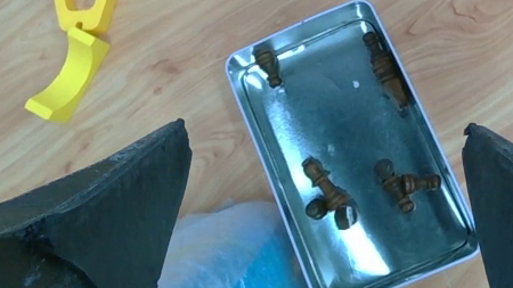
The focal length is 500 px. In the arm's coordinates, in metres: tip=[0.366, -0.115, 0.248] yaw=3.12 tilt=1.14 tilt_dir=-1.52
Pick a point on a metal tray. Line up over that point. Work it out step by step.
Metal tray: pixel (330, 117)
Where the gripper would land: (368, 175)
Gap right in the picture ~ -0.030 m
Gap up in the picture ~ 0.043 m
Picture right, in the arm's axes = (cos(yaw), sin(yaw)) = (cos(3.12), sin(3.12)) = (-1.000, 0.022)
Picture up, in the arm's axes = (-sin(yaw), cos(yaw)) = (-0.022, -1.000)
Move = gap right * picture right + gap up * picture up = -0.030 * (-1.000, 0.022) + 0.043 * (-0.022, -1.000) = (0.029, -0.044) m
New position = tip + move = (0.366, -0.115) + (0.029, -0.044) = (0.395, -0.159) m
Length of the move = sqrt(0.029**2 + (-0.044)**2) = 0.053 m
Lined up before moving (within 0.02 m)? 0.053 >= 0.02, so no
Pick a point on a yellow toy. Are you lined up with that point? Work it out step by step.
Yellow toy: pixel (54, 104)
Where the gripper would land: (368, 175)
Gap right in the picture ~ -0.249 m
Gap up in the picture ~ 0.053 m
Picture right, in the arm's axes = (cos(yaw), sin(yaw)) = (cos(3.12), sin(3.12)) = (-1.000, 0.022)
Picture up, in the arm's axes = (-sin(yaw), cos(yaw)) = (-0.022, -1.000)
Move = gap right * picture right + gap up * picture up = -0.249 * (-1.000, 0.022) + 0.053 * (-0.022, -1.000) = (0.248, -0.058) m
New position = tip + move = (0.366, -0.115) + (0.248, -0.058) = (0.614, -0.173) m
Length of the move = sqrt(0.248**2 + (-0.058)**2) = 0.255 m
Lined up (within 0.02 m)? 0.255 >= 0.02, so no
